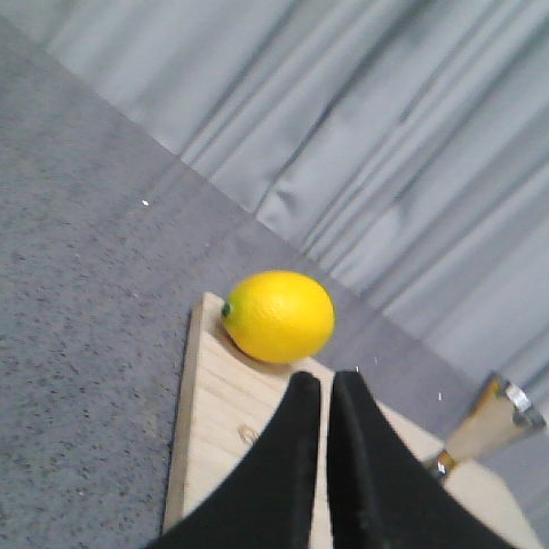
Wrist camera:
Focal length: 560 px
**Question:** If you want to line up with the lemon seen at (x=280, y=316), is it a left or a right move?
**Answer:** That's left.

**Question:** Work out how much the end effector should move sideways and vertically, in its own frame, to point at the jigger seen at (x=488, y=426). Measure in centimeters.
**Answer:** The gripper should go 10 cm right and 15 cm down.

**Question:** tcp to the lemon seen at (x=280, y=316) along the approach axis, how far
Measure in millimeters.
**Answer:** 239 mm or so.

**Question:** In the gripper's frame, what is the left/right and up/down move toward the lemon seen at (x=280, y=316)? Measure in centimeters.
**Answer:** The in-plane displacement from the gripper axis to the lemon seen at (x=280, y=316) amounts to 3 cm left and 10 cm down.

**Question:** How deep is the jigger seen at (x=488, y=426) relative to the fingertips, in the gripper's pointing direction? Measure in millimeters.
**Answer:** That'd be 190 mm.

